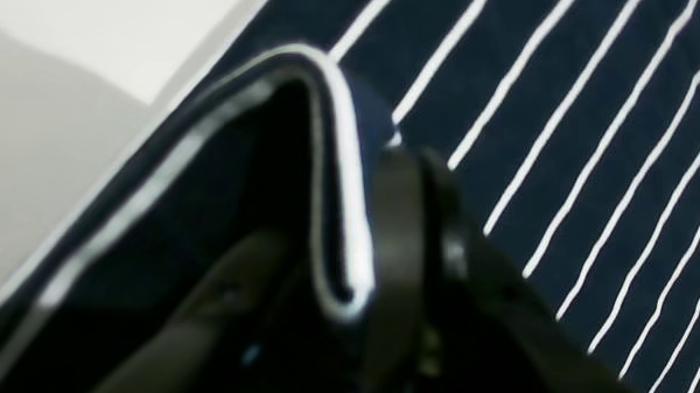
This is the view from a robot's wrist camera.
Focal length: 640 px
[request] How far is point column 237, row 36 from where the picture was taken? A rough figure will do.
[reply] 7 in.
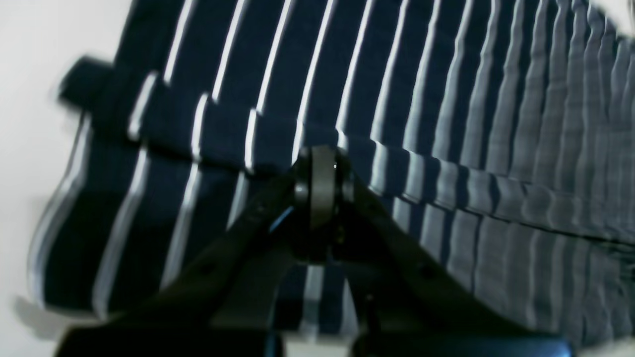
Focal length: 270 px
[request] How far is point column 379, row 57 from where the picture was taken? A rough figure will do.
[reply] 8 in.
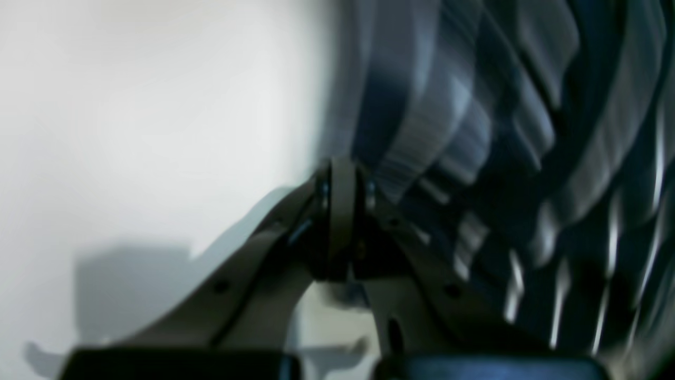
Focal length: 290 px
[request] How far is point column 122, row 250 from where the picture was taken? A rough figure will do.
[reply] 5 in.
